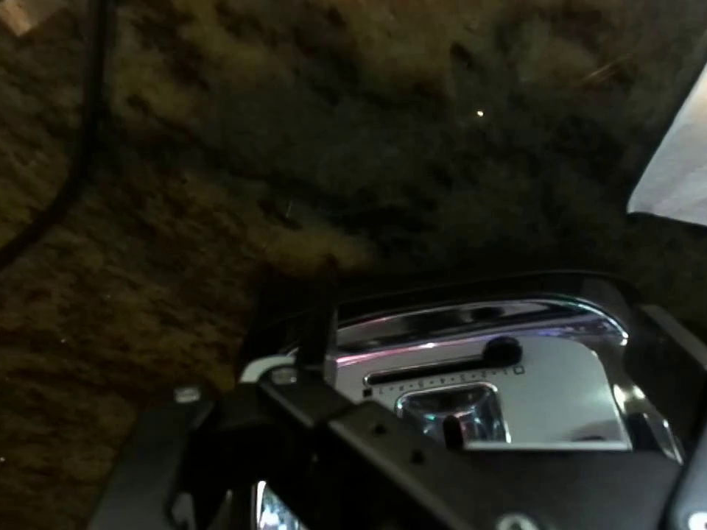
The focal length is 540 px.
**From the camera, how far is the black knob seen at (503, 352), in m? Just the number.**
0.187

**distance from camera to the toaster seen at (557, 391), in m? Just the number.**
0.177

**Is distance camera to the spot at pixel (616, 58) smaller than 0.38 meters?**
yep

